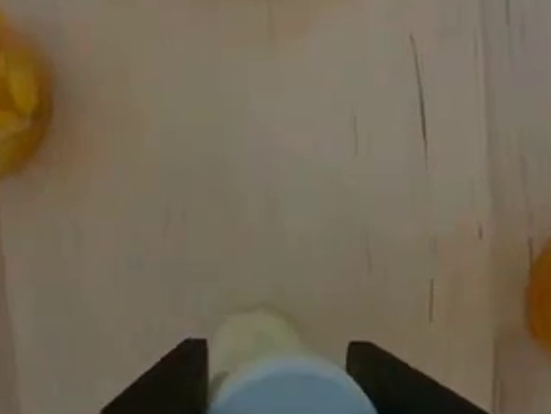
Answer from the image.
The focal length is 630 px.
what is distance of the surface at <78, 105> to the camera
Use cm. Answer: 14.0
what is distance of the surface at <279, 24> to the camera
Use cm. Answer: 14.3
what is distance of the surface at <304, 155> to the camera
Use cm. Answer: 14.3
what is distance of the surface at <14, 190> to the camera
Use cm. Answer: 13.8
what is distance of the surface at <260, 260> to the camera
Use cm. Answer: 14.2
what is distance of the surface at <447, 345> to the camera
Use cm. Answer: 14.5
